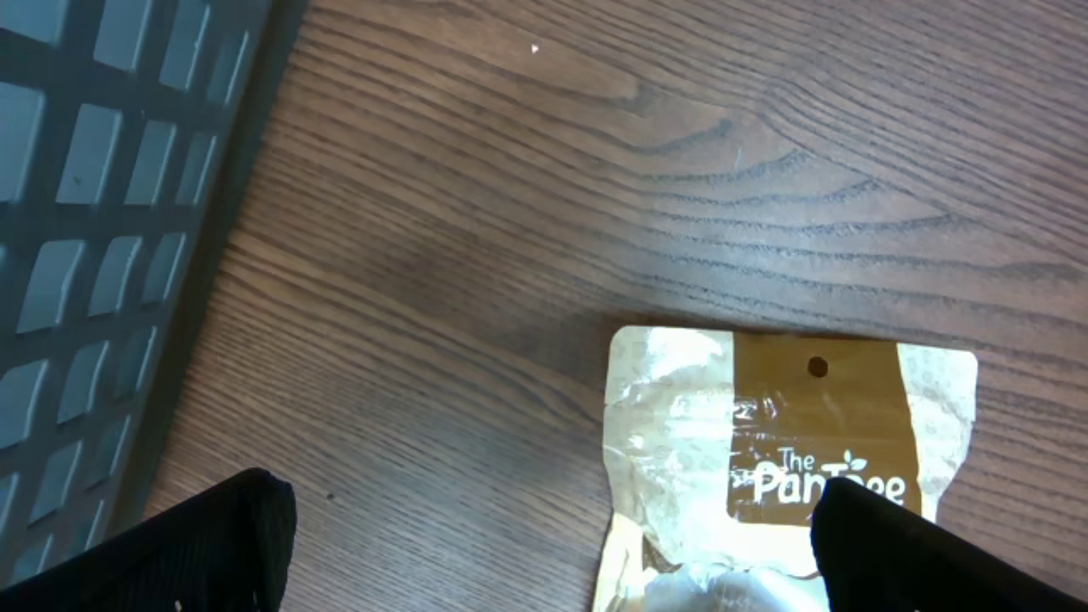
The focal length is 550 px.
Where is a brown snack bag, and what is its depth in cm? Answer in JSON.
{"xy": [750, 415], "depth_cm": 18.8}
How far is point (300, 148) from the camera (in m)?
0.236
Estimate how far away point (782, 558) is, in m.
0.199
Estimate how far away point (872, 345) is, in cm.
20.8
